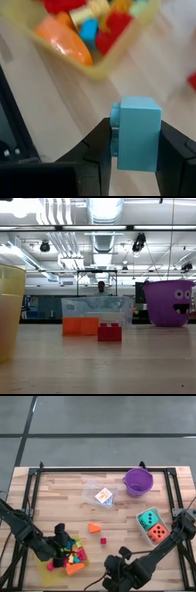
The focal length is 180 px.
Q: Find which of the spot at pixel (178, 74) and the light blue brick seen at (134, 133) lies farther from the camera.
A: The spot at pixel (178, 74).
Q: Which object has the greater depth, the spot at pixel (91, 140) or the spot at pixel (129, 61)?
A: The spot at pixel (129, 61).
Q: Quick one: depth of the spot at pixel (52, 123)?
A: About 267 mm.
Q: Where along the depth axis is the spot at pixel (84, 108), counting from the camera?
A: About 265 mm.
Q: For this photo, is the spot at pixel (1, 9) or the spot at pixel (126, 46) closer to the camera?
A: The spot at pixel (126, 46).
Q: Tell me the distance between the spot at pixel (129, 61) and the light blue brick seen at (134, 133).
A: About 206 mm.
